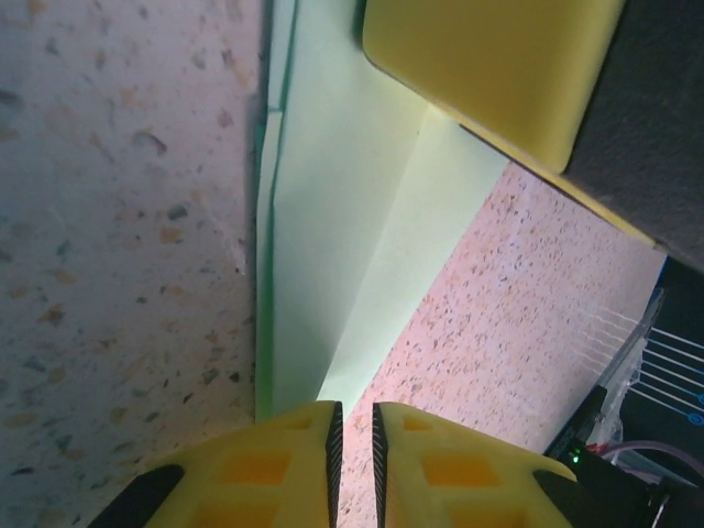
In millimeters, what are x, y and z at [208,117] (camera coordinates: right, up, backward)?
(-21, 21, -62)

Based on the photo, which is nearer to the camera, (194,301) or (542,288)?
(194,301)

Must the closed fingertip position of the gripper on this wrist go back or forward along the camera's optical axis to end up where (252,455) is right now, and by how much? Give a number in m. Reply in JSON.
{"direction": "back", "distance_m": 0.025}

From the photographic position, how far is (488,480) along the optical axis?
2.47 inches

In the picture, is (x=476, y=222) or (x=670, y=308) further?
(x=670, y=308)

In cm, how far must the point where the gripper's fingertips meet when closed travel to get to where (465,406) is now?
10.1

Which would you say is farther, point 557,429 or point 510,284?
point 557,429

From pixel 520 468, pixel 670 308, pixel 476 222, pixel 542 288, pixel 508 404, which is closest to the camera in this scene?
pixel 520 468

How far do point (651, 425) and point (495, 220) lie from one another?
0.653 meters

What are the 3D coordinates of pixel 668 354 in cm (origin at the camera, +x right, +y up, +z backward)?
(41.4, -12.0, -55.5)

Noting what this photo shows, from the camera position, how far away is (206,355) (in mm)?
76

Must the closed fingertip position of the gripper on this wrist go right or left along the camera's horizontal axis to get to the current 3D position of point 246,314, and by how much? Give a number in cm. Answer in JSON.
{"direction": "left", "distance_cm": 2.1}

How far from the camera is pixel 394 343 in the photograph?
121 mm

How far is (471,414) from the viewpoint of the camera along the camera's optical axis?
0.188 metres

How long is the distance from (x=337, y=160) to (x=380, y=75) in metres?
0.018

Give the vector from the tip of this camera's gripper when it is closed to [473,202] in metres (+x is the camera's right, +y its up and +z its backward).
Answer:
(0.033, 0.051, -0.029)

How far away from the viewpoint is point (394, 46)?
6.7 centimetres

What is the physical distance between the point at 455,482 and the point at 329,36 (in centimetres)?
7.5

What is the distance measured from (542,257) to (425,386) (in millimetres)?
81

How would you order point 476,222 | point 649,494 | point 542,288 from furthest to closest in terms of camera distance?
point 649,494 > point 542,288 > point 476,222

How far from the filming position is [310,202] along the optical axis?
3.14 inches

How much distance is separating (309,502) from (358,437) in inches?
2.83

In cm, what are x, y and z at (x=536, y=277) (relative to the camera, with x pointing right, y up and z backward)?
(8.0, -0.6, -18.5)

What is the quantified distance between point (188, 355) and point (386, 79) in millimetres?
62

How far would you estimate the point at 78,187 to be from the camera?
53 mm

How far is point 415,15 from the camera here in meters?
0.063

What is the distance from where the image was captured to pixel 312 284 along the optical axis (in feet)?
0.287
